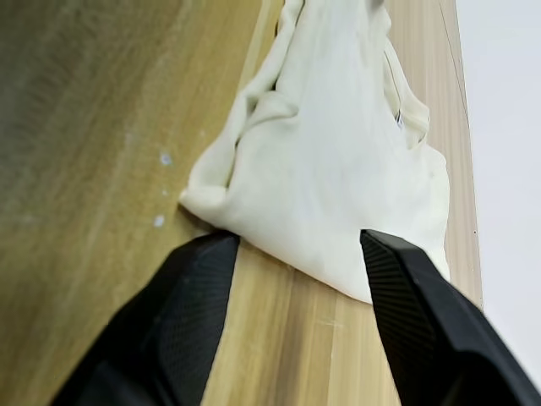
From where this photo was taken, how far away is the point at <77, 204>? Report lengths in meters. 0.074 m
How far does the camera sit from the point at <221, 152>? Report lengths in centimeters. 9.5 cm
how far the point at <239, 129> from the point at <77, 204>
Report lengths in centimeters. 6.0 cm
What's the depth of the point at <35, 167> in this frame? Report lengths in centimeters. 7.1 cm
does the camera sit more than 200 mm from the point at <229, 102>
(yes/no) No
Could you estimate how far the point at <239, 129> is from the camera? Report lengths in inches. 4.0 in
